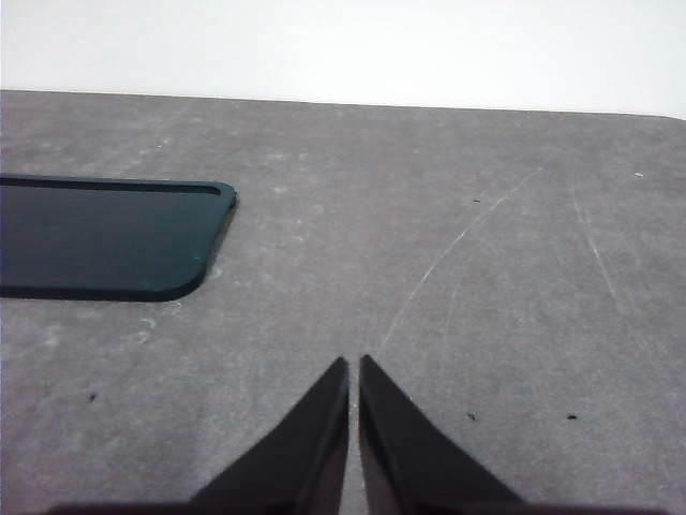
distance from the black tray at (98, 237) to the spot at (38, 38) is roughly 0.443 m
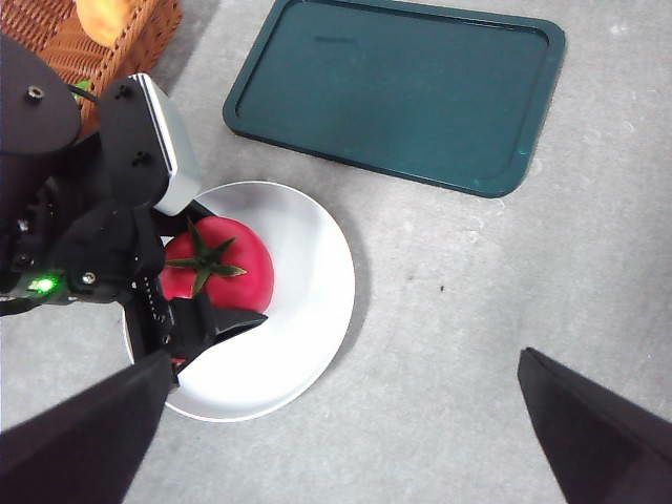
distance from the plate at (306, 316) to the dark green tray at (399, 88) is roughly 0.212 m
